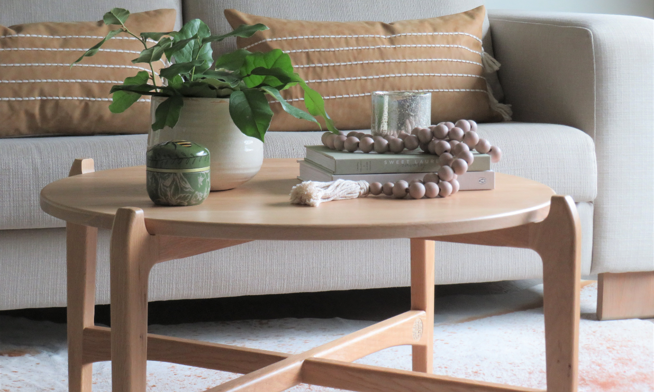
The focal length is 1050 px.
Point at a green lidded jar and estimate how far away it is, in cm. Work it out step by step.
Position in the image: (178, 173)
Edge pixels: (172, 140), (183, 205)
Size in pixels = √((183 - 172)² + (205 - 140)²) = 66 px
Actual size ≈ 8.6 cm
Depth = focal length · actual size / size in pixels = 1050 · 8.6 / 66 = 136.8 cm
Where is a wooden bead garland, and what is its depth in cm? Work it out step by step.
Position in the image: (430, 143)
Edge pixels: (323, 143), (501, 156)
Size in pixels = √((501 - 323)² + (156 - 143)²) = 178 px
Actual size ≈ 25.9 cm
Depth = focal length · actual size / size in pixels = 1050 · 25.9 / 178 = 152.8 cm
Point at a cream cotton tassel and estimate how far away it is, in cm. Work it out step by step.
Position in the image: (327, 191)
Edge pixels: (290, 195), (369, 187)
Size in pixels = √((369 - 290)² + (195 - 187)²) = 79 px
Actual size ≈ 10.6 cm
Depth = focal length · actual size / size in pixels = 1050 · 10.6 / 79 = 140.9 cm
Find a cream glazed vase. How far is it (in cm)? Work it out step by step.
Position in the image: (214, 138)
Edge pixels: (153, 97), (258, 171)
Size in pixels = √((258 - 153)² + (171 - 97)²) = 128 px
Actual size ≈ 18.3 cm
Depth = focal length · actual size / size in pixels = 1050 · 18.3 / 128 = 150.1 cm
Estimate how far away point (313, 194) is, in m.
1.38
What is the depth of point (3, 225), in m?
2.01
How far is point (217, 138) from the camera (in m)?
1.49
